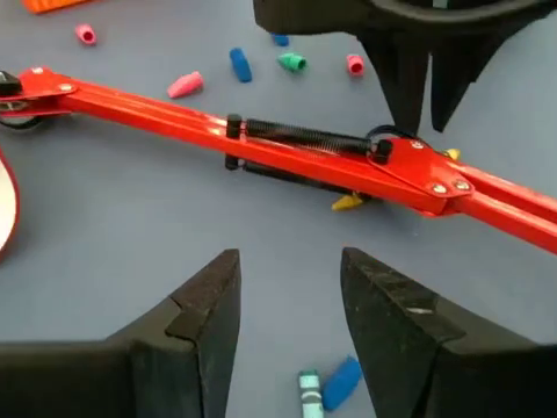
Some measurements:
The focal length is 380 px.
| pixel (507,204) compared to pixel (368,196), nearer | pixel (507,204) |
| the teal-tipped crayon @ (309,390) ↔ pixel (168,189) distance | 5.2 inches |
| true distance pixel (319,152) to the blue crayon @ (341,375) | 4.3 inches |
| estimated depth of the teal-tipped crayon @ (309,390) | 6.7 inches |
| depth difference (pixel (60,110) farther than the blue crayon @ (341,375)) | 1.8 inches |
